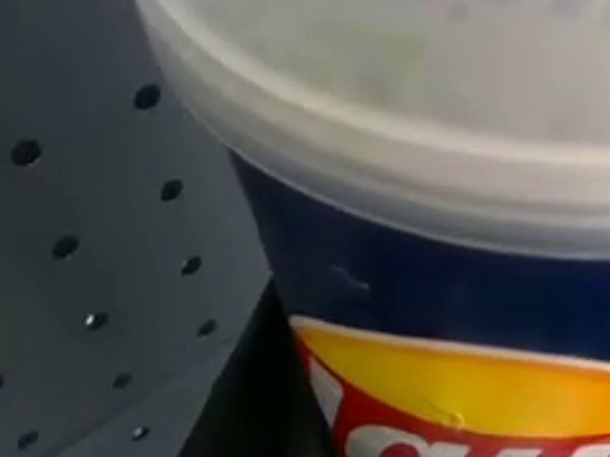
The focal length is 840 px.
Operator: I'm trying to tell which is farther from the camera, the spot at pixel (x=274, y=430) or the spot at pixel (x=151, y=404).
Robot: the spot at pixel (x=151, y=404)
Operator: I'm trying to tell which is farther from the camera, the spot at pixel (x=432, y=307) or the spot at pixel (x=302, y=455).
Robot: the spot at pixel (x=302, y=455)
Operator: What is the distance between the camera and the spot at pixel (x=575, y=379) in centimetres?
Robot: 6.5 cm
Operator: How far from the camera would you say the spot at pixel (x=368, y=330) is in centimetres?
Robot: 6.8 cm
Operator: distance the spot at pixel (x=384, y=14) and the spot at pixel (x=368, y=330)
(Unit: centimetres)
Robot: 2.5 cm
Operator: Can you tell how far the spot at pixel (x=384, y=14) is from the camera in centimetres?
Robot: 5.6 cm
